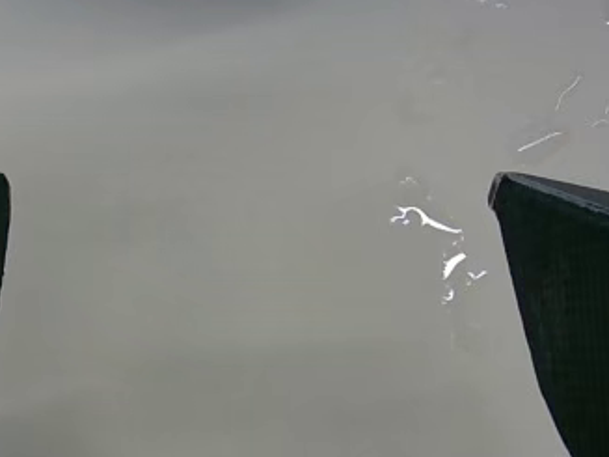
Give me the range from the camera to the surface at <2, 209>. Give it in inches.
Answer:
3.7 in.
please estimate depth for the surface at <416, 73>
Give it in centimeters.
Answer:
17.7 cm.
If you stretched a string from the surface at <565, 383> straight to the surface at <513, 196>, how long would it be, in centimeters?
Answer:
2.6 cm.
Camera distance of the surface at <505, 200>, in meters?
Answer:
0.101 m.
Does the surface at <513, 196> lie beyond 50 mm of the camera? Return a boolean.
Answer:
True
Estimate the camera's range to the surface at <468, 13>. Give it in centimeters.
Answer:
18.7 cm.
